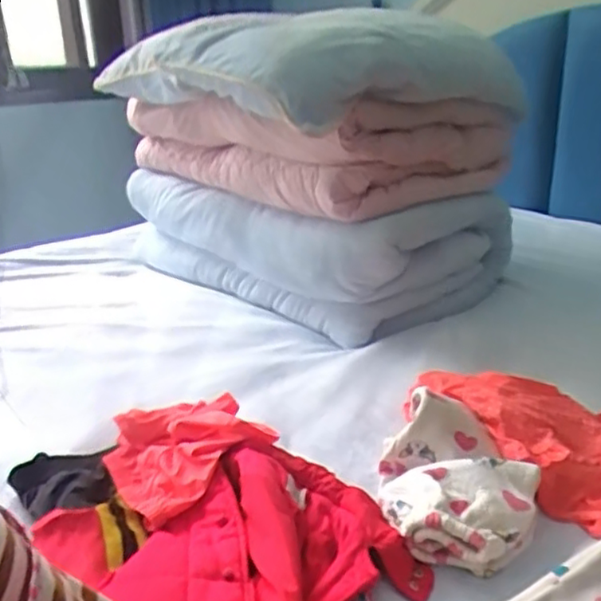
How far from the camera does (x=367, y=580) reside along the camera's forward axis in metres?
0.615

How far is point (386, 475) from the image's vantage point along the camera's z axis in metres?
0.829

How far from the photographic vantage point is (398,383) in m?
1.013

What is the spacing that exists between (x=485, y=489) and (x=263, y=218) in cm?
74.3

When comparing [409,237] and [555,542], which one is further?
[409,237]

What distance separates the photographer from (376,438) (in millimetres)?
895

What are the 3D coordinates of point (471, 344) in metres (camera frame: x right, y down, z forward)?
(0.329, 0.085, 1.218)

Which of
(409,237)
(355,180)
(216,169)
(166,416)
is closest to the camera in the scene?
(166,416)

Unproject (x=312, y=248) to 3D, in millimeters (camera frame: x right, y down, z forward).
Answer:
(21, -96, 1177)

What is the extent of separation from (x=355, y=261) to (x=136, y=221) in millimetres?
715

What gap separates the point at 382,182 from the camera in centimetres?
108.7

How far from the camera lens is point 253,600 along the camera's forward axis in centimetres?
58.3

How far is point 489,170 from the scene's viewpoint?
1.270 meters

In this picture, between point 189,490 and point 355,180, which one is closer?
point 189,490

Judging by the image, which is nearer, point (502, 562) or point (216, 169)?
point (502, 562)

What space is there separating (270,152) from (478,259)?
500 mm

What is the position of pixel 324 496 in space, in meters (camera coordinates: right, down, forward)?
(0.029, 0.231, 0.749)

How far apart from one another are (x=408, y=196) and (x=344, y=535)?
2.306ft

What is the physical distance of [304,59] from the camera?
1092mm

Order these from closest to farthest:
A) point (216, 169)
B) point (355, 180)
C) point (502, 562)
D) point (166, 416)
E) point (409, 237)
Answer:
1. point (502, 562)
2. point (166, 416)
3. point (355, 180)
4. point (409, 237)
5. point (216, 169)

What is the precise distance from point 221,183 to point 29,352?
1.716 ft

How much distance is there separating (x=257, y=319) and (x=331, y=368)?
32.8cm

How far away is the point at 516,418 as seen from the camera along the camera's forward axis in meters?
0.799
